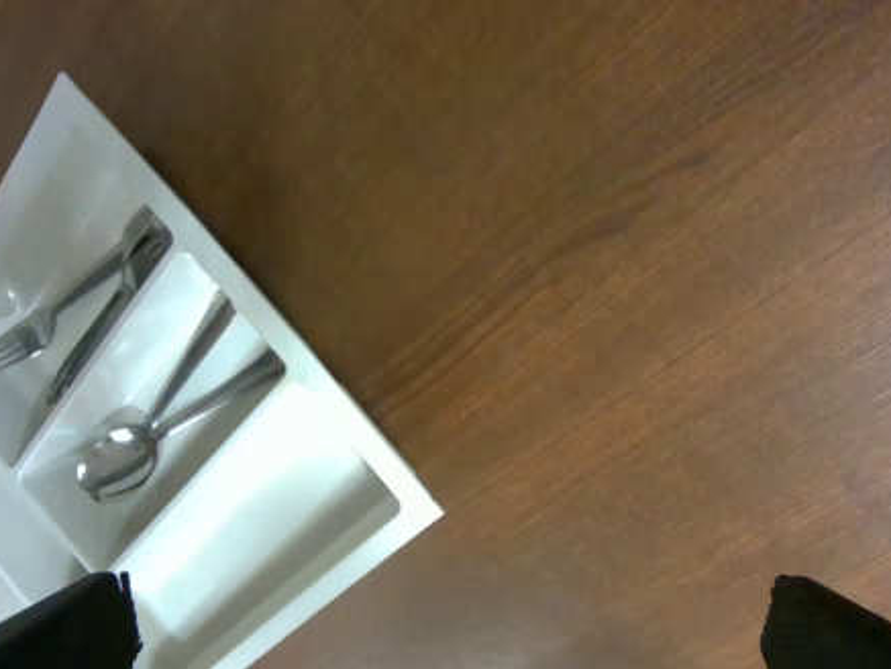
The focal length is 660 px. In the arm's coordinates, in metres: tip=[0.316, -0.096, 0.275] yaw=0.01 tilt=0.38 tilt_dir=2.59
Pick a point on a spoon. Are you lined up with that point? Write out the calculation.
Spoon: at (115, 468)
Going straight down, the gripper lands at: (615, 317)
Gap right in the picture: about -0.338 m
Gap up in the picture: about -0.126 m
Picture right, in the arm's axes = (cos(yaw), sin(yaw)) = (cos(0.01), sin(0.01)) = (1.000, 0.010)
Picture up, in the arm's axes = (-sin(yaw), cos(yaw)) = (-0.010, 1.000)
Move = gap right * picture right + gap up * picture up = -0.338 * (1.000, 0.010) + (-0.126) * (-0.010, 1.000) = (-0.337, -0.129) m
New position = tip + move = (0.316, -0.096) + (-0.337, -0.129) = (-0.021, -0.225) m
Distance to move = sqrt((-0.337)^2 + (-0.129)^2) = 0.361 m
Lined up (within 0.02 m)? 0.361 >= 0.02, so no
